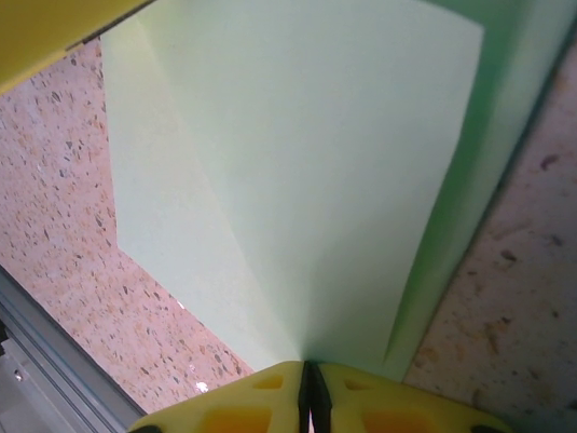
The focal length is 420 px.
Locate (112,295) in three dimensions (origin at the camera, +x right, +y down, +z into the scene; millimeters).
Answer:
(-64, 29, 157)

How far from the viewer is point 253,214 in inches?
3.49

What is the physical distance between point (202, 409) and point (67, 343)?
8.56 inches

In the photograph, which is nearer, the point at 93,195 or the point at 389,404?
the point at 389,404

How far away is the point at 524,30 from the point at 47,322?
0.284m

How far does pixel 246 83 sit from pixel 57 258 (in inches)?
5.80

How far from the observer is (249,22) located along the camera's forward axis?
0.237 feet

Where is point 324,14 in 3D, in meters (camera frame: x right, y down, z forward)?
(0.005, -0.030, 0.063)

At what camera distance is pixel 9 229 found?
0.222 meters

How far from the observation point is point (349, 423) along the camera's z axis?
0.203 ft

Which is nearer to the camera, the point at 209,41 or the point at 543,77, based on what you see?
the point at 543,77

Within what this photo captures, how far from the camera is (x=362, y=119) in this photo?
64mm

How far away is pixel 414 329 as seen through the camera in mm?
70

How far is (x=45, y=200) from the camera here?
0.553 ft

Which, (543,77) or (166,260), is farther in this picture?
(166,260)

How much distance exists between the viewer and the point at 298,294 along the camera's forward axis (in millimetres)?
88

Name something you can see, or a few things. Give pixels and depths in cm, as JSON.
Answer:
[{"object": "paper", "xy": [318, 167], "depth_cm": 7.3}]

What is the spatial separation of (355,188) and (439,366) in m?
0.033
